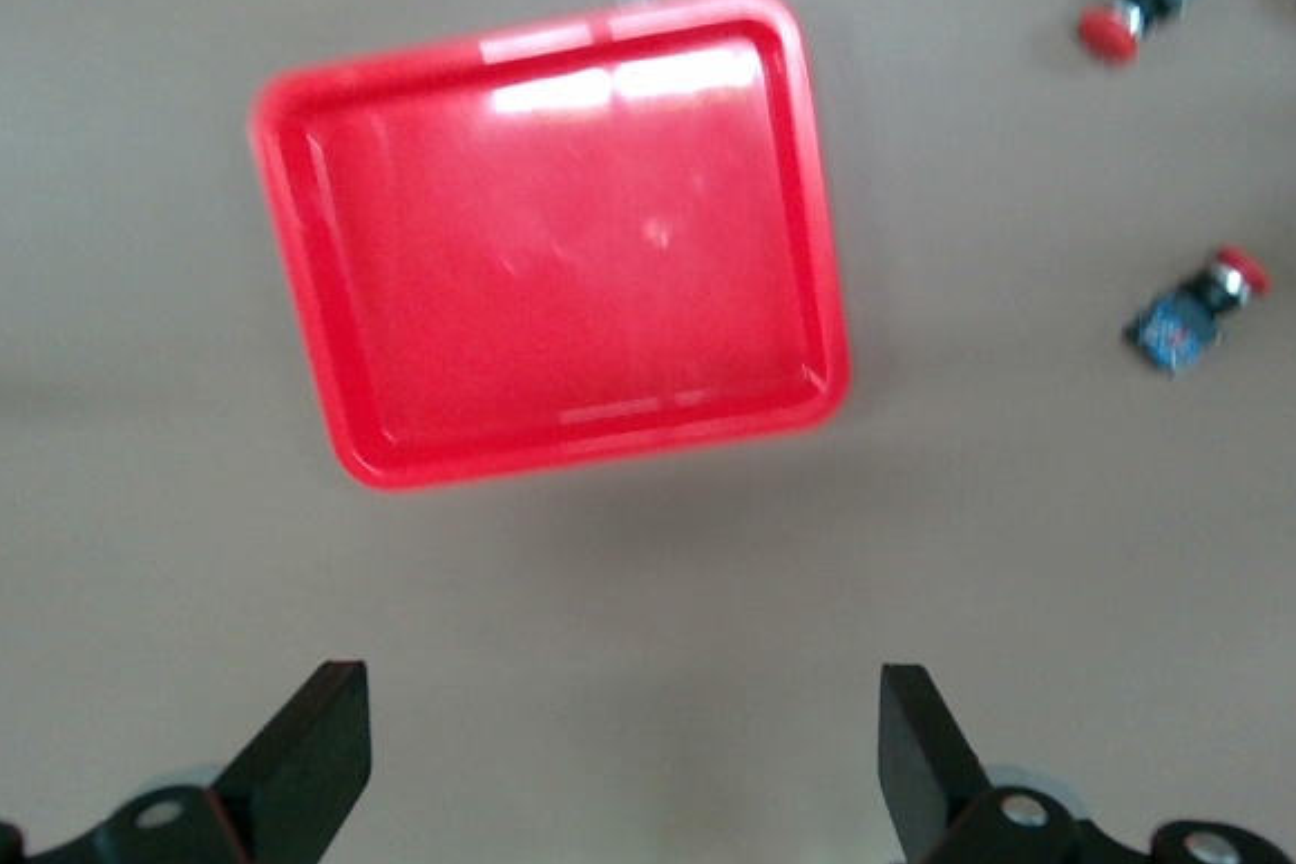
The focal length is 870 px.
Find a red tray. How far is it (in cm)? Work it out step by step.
Location: (555, 233)
Opposite edges: (289, 282), (828, 199)
Apparent span = √((828 - 289)² + (282 - 199)²) = 545 px
Real span ≈ 33.4 cm
Distance from the camera = focal length × real span / apparent span = 870 × 33.4 / 545 = 53.3 cm
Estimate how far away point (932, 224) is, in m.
0.542
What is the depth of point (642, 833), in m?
0.644
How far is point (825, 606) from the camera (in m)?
0.599
